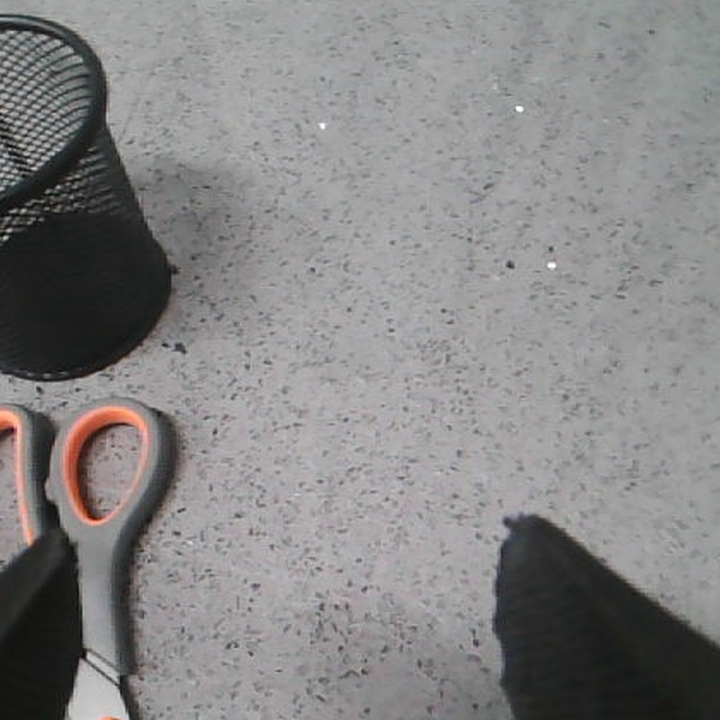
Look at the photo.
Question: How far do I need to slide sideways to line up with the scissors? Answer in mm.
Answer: left by 85 millimetres

